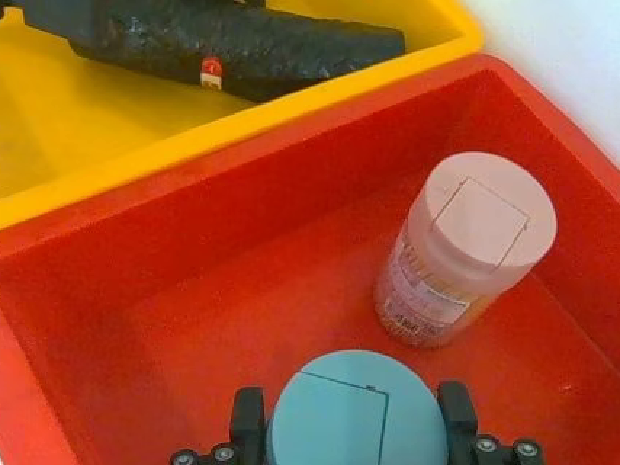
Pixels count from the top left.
Prompt: How far apart, point to point, are the surface at (28, 259) and the surface at (76, 433) (cm)? A rough figure will do. Reply in plain English.
Response: I get 6 cm.

Prompt: When you look at this photo, can you tell me which of the two, the blue-lidded jar or the surface at (211, 356), is positioned farther away from the camera that took it? Reply in plain English.
Response: The surface at (211, 356), I'd say.

Prompt: Find the real distance, not the image one, between the surface at (485, 119) and the surface at (71, 438). Measure in cm. A rough figure will do. Reply in plain English.
Response: ~22 cm

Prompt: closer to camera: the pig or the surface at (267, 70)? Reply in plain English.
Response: There isn't a pig in this view.

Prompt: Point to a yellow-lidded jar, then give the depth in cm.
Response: I don't see the yellow-lidded jar anywhere in the frame.

Prompt: Locate the pink jar with one point.
Response: (462, 250)

